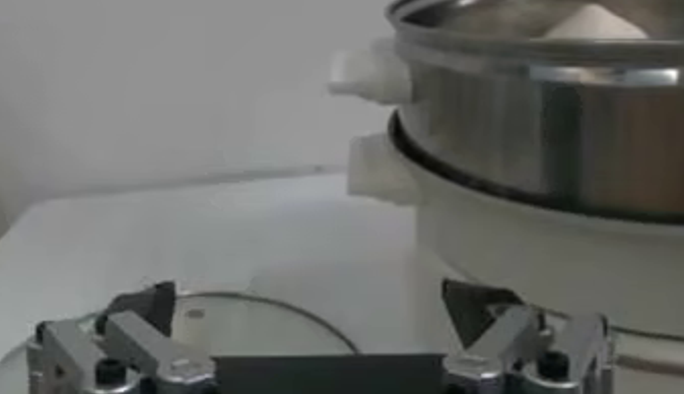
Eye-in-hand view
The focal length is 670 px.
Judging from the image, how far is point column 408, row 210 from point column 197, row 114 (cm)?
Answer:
25.7 centimeters
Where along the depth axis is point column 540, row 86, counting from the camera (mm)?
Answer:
278 millimeters
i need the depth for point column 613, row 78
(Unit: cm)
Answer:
26.1 centimeters
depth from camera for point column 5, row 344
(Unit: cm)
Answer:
49.0 centimeters
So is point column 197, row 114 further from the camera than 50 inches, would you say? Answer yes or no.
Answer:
No
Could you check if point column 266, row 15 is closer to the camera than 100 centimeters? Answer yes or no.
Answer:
Yes
